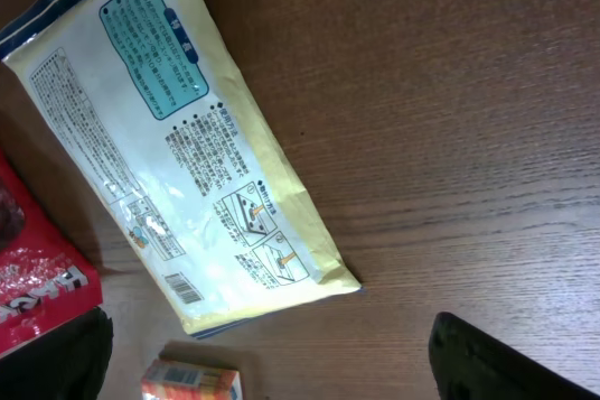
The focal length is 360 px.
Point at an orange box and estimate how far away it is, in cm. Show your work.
Pixel: (176, 381)
Opposite edges: (142, 379), (240, 379)
Size in pixels = 240 - 142 = 98 px
Actual size: about 7.6 cm
Depth = focal length * actual size / size in pixels = 360 * 7.6 / 98 = 27.9 cm
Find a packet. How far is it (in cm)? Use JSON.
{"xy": [121, 64], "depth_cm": 18.3}
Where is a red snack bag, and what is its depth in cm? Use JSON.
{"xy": [11, 280], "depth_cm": 25.7}
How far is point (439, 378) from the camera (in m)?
0.09
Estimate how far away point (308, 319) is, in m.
0.25
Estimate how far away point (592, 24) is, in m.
0.16
